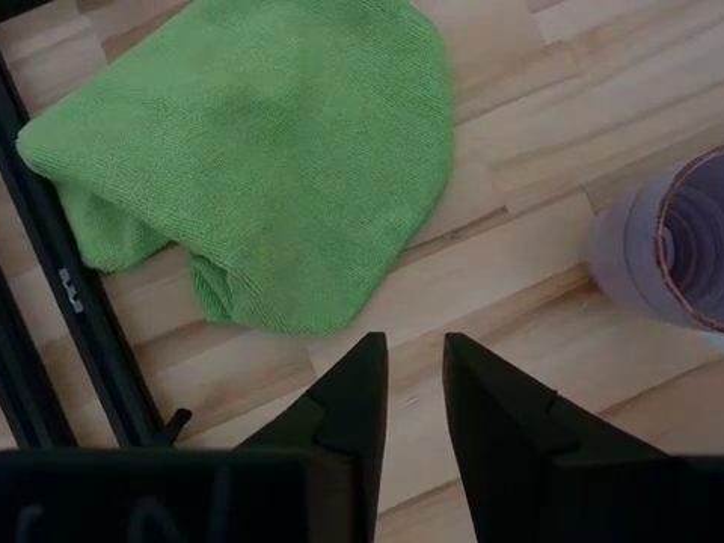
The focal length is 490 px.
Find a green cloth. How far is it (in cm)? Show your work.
Position in the image: (248, 145)
Edge pixels: (30, 166), (450, 166)
Apparent size = 450 - 30 = 420 px
Actual size ≈ 24.3 cm
Depth = focal length · actual size / apparent size = 490 · 24.3 / 420 = 28.4 cm
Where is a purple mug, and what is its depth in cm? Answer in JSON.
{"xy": [718, 246], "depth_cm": 27.5}
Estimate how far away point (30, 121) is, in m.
0.307
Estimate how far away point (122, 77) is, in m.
0.281
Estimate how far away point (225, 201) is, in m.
0.259
